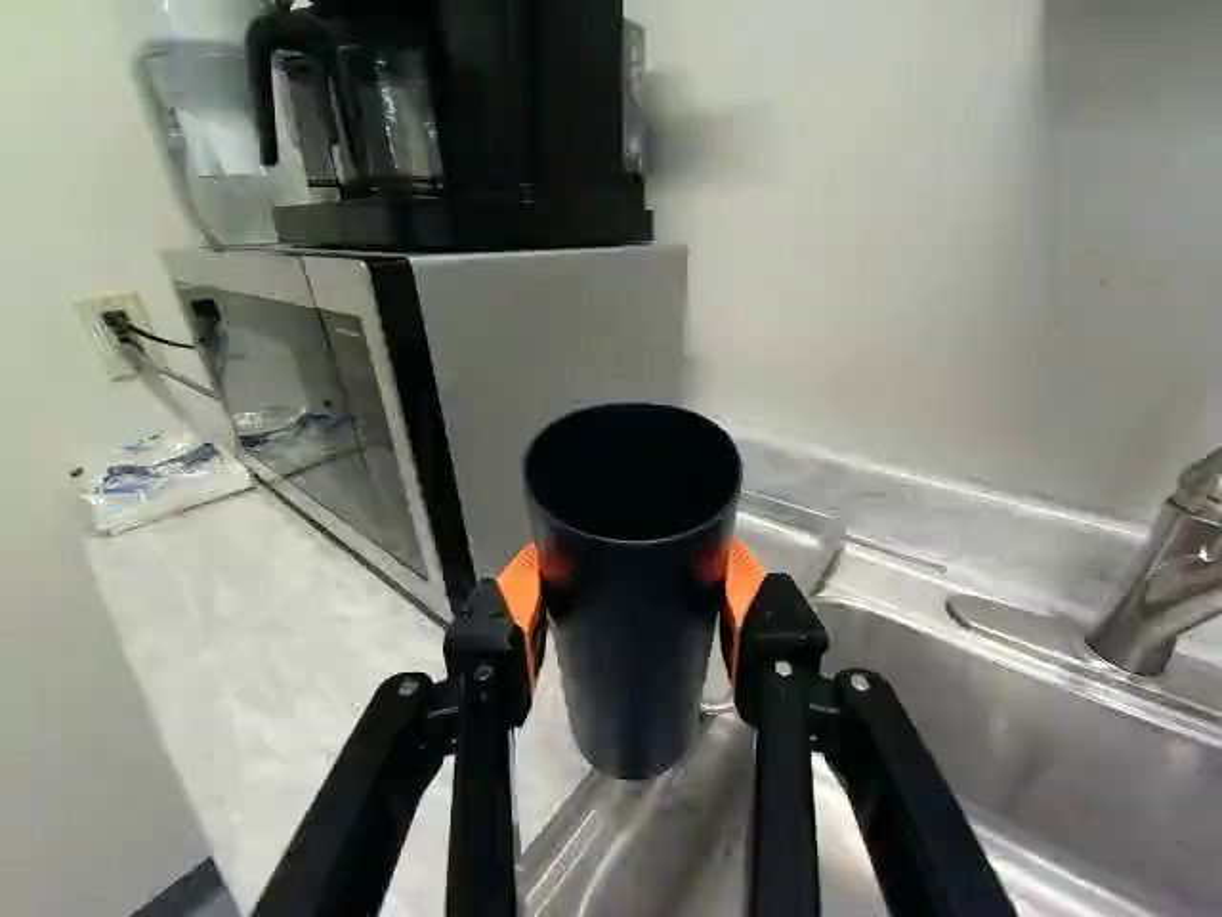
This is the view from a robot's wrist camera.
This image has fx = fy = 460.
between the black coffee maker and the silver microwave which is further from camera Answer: The black coffee maker
